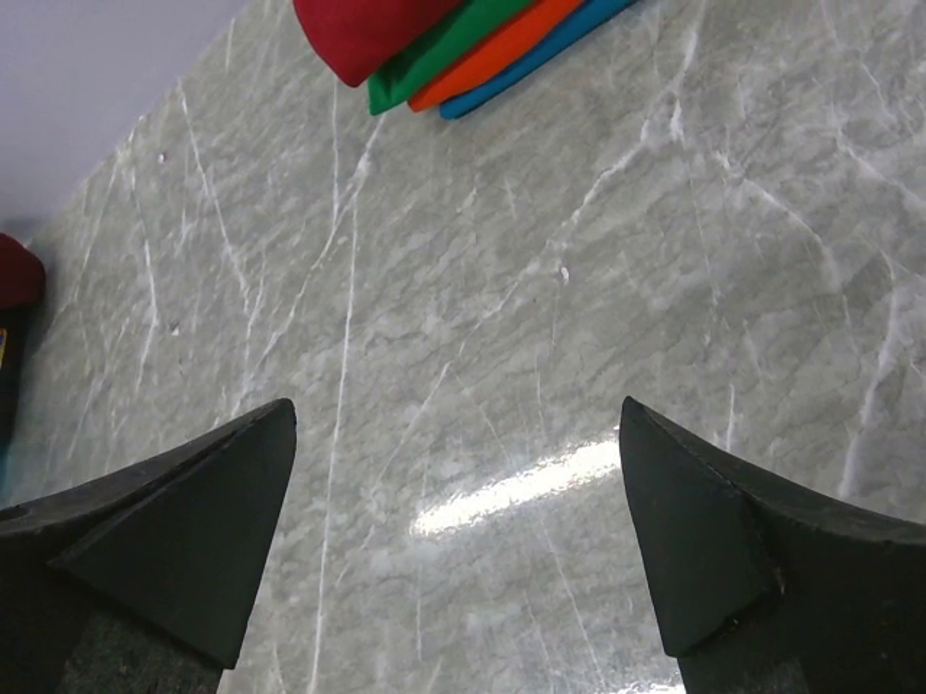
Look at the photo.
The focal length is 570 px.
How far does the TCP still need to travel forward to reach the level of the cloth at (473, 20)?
~24.0 cm
